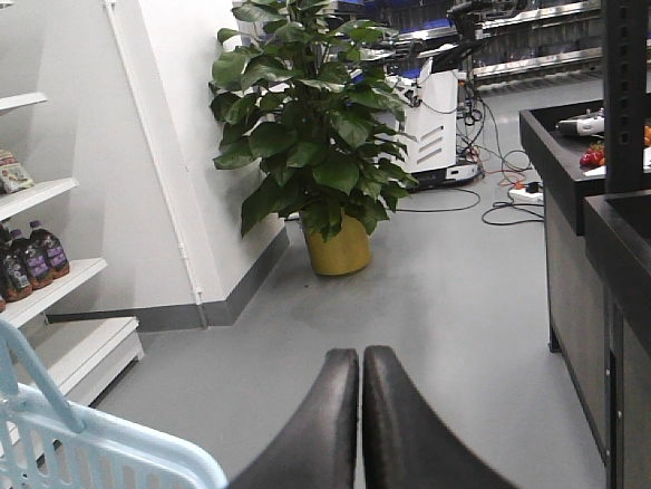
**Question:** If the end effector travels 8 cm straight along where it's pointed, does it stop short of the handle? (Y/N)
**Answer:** Y

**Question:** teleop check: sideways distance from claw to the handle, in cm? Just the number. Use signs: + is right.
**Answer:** -19.9

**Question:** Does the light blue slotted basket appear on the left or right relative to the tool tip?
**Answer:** left

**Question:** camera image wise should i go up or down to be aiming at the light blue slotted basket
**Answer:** down

